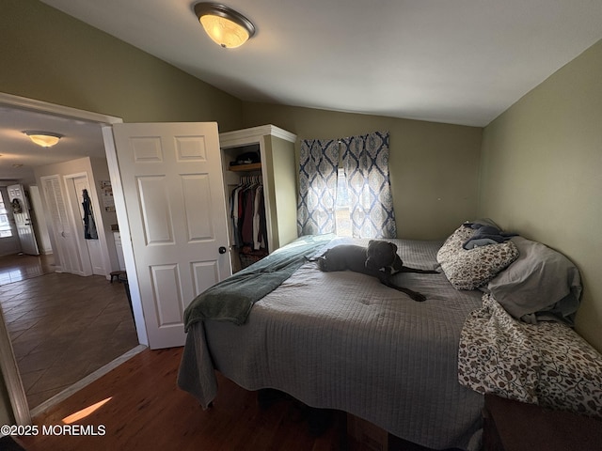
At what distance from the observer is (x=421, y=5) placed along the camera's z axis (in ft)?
3.19

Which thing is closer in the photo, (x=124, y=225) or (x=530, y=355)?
(x=530, y=355)

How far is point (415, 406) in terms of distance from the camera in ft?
3.34

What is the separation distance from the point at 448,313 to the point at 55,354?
3206 mm

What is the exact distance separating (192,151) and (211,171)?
224 millimetres

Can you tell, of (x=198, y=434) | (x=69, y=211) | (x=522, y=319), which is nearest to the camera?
(x=522, y=319)

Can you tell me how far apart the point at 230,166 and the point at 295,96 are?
1.20m

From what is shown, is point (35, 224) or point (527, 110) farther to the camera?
point (35, 224)

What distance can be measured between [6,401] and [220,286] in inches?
56.0

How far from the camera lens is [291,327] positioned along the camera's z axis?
123cm

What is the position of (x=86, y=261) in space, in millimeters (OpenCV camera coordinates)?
(-4043, 681, 4504)

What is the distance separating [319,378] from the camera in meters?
1.17

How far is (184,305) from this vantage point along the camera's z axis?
222cm

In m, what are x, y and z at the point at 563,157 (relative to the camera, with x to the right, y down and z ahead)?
(1.39, -0.36, 1.26)

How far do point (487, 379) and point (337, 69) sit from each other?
1.99 metres

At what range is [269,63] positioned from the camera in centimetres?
191

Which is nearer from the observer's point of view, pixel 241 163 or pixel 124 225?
pixel 124 225

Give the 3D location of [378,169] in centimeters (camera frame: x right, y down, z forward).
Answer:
(96, -70, 297)

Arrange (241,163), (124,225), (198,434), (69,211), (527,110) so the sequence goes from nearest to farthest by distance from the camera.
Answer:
(198,434)
(527,110)
(124,225)
(241,163)
(69,211)

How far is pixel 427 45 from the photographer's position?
1.25m

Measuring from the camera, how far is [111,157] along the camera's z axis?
6.50ft

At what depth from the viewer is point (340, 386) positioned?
1143mm

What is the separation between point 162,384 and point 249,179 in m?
2.41
